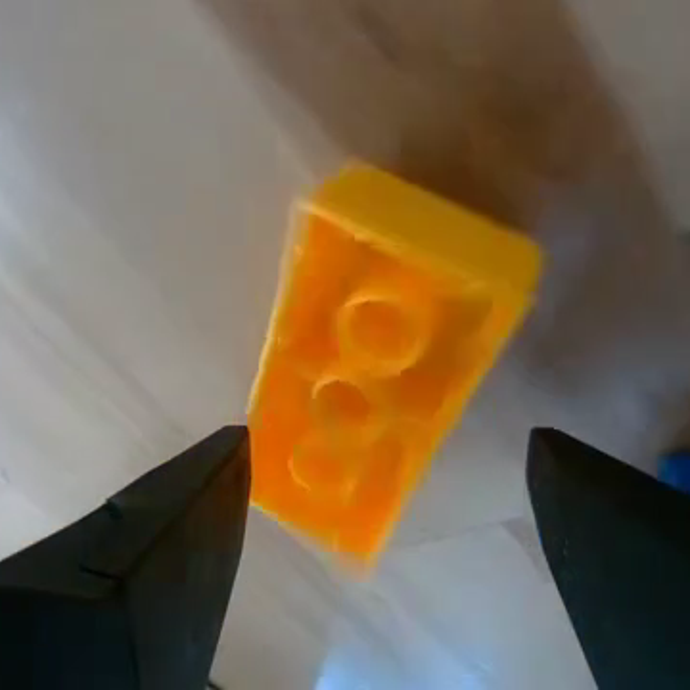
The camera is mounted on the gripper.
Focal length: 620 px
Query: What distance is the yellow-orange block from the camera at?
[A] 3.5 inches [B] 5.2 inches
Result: A
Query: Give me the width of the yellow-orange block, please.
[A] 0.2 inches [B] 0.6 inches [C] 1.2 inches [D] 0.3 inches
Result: C
